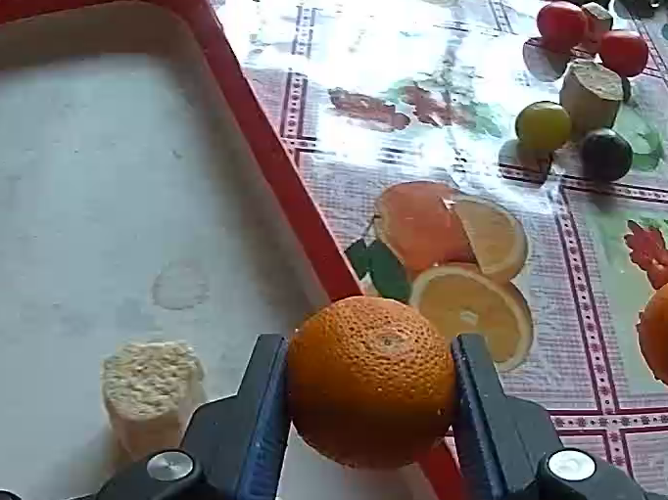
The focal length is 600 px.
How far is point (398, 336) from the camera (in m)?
0.11
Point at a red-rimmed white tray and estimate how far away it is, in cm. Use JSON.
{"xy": [14, 187], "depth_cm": 21.3}
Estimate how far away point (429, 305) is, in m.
0.22
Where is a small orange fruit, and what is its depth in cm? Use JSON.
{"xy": [373, 382], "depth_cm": 10.1}
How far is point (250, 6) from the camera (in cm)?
33.3
